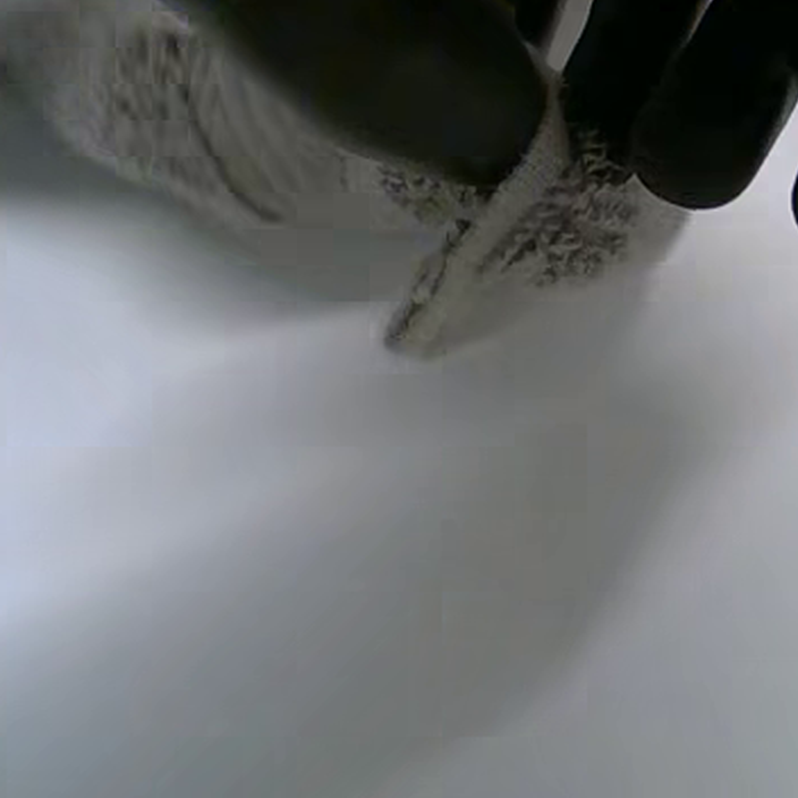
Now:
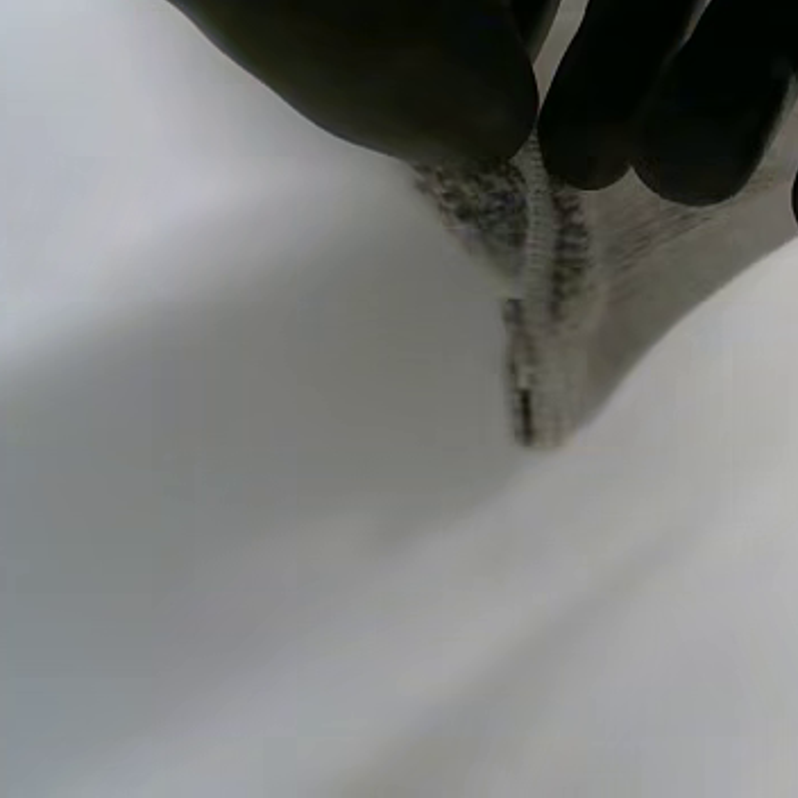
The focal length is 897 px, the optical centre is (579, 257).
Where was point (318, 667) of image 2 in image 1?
out of view
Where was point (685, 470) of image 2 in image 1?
out of view
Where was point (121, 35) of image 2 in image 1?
out of view
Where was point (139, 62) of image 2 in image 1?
out of view
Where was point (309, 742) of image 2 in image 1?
out of view
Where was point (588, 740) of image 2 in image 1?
out of view
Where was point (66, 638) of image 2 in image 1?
out of view
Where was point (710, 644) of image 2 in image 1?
out of view
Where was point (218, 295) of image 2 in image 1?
out of view
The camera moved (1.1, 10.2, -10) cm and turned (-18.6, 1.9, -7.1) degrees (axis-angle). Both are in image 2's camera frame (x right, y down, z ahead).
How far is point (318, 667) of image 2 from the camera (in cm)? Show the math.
Match in image 1: out of view, so can't triangulate
Depth: about 20.9 cm
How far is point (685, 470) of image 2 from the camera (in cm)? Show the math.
Match in image 1: out of view, so can't triangulate
Depth: about 27.4 cm
